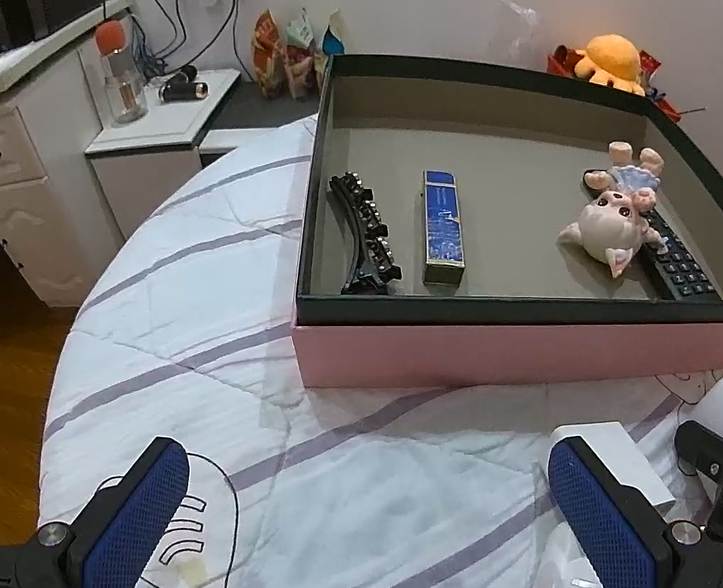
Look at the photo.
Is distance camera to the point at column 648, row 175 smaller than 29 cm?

Yes.

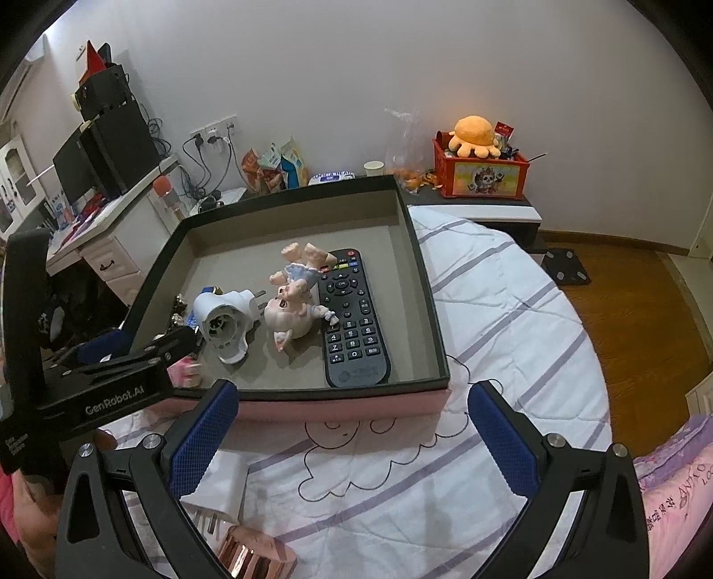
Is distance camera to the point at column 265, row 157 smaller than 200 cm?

Yes.

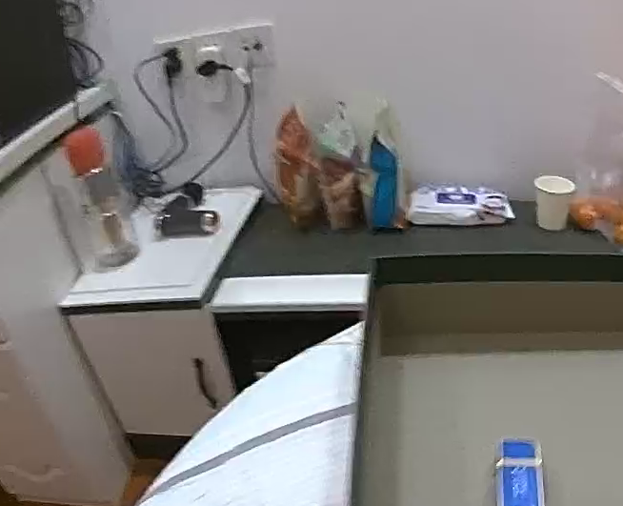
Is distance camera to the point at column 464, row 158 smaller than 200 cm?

Yes.

